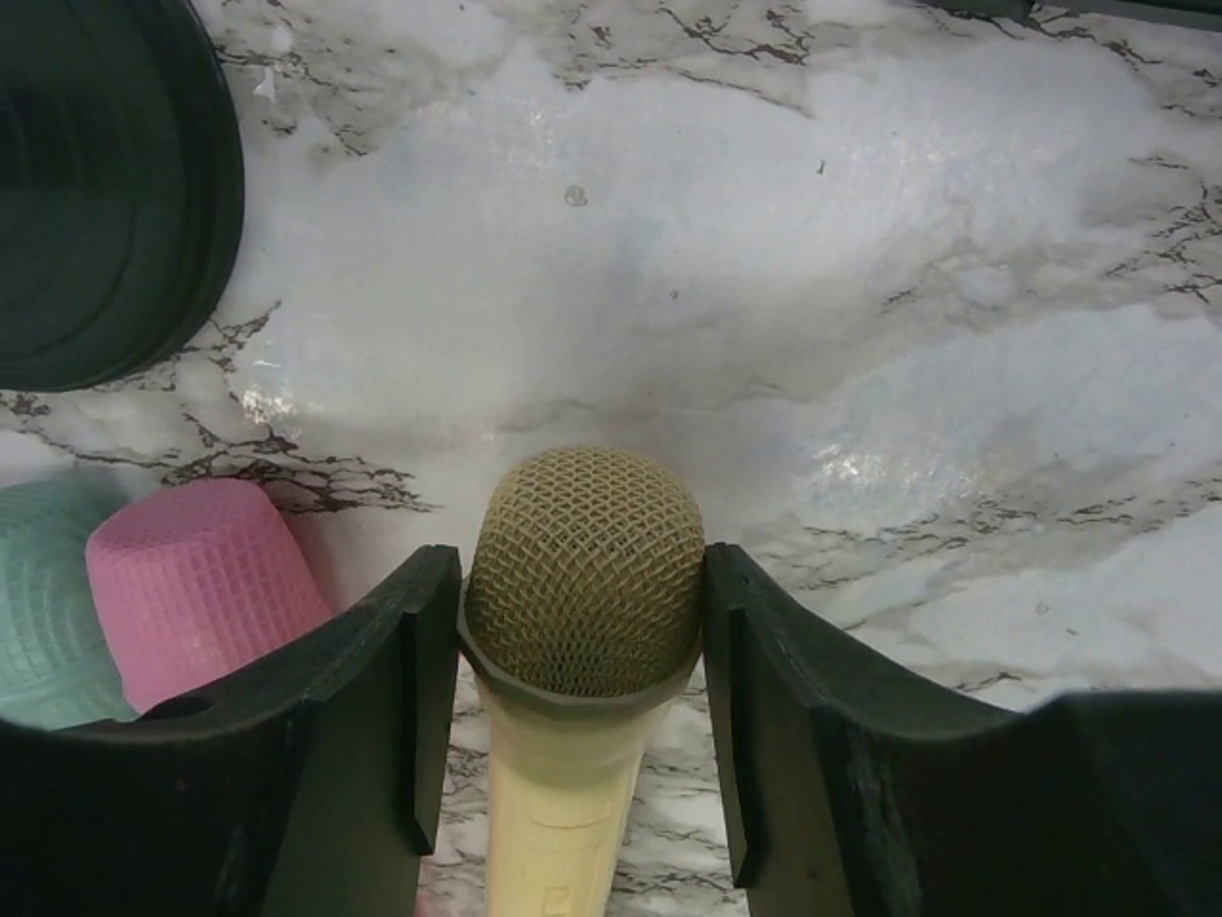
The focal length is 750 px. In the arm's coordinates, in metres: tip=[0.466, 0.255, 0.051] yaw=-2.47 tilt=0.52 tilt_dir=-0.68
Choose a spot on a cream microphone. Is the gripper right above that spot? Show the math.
Cream microphone: pixel (579, 621)
Where the gripper would land: (585, 561)
Offset right in the picture ≈ 0.003 m
Offset up in the picture ≈ 0.002 m
Picture right, in the arm's axes = (cos(yaw), sin(yaw)) = (cos(-2.47), sin(-2.47)) = (-0.783, -0.622)
Picture up, in the arm's axes = (-sin(yaw), cos(yaw)) = (0.622, -0.783)
Move = offset right × picture right + offset up × picture up = 0.003 × (-0.783, -0.622) + 0.002 × (0.622, -0.783) = (-0.001, -0.003) m
Target = tip + move = (0.466, 0.255) + (-0.001, -0.003) = (0.465, 0.252) m
Length of the move = √((-0.001)² + (-0.003)²) = 0.003 m
Lined up (within 0.02 m)? 0.003 < 0.02, so yes
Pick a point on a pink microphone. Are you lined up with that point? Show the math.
Pink microphone: pixel (201, 581)
Where the gripper would land: (585, 561)
Offset right in the picture ≈ -0.079 m
Offset up in the picture ≈ -0.004 m
Picture right, in the arm's axes = (cos(yaw), sin(yaw)) = (cos(-2.47), sin(-2.47)) = (-0.783, -0.622)
Picture up, in the arm's axes = (-sin(yaw), cos(yaw)) = (0.622, -0.783)
Move = offset right × picture right + offset up × picture up = -0.079 × (-0.783, -0.622) + (-0.004) × (0.622, -0.783) = (0.059, 0.052) m
Target = tip + move = (0.466, 0.255) + (0.059, 0.052) = (0.525, 0.307) m
Length of the move = √(0.059² + 0.052²) = 0.079 m
Lined up (within 0.02 m)? 0.079 ≥ 0.02, so no
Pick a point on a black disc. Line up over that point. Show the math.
Black disc: pixel (121, 151)
Where the gripper would land: (585, 561)
Offset right in the picture ≈ -0.091 m
Offset up in the picture ≈ 0.077 m
Picture right, in the arm's axes = (cos(yaw), sin(yaw)) = (cos(-2.47), sin(-2.47)) = (-0.783, -0.622)
Picture up, in the arm's axes = (-sin(yaw), cos(yaw)) = (0.622, -0.783)
Move = offset right × picture right + offset up × picture up = -0.091 × (-0.783, -0.622) + 0.077 × (0.622, -0.783) = (0.119, -0.004) m
Target = tip + move = (0.466, 0.255) + (0.119, -0.004) = (0.585, 0.251) m
Length of the move = √(0.119² + (-0.004)²) = 0.119 m
Lined up before moving (within 0.02 m)? 0.119 ≥ 0.02, so no
